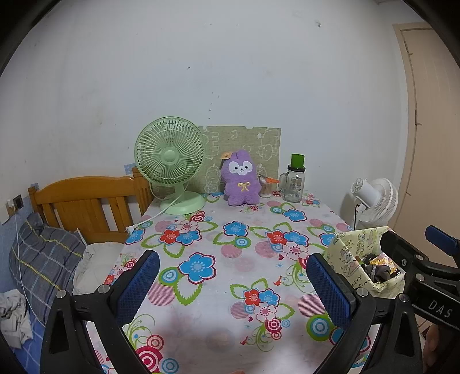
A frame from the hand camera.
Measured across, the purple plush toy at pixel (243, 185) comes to 12 cm.
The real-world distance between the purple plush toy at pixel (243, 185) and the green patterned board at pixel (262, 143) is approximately 22 cm.
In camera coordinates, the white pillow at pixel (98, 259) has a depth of 45 cm.
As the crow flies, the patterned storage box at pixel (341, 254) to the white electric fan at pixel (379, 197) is 68 cm.
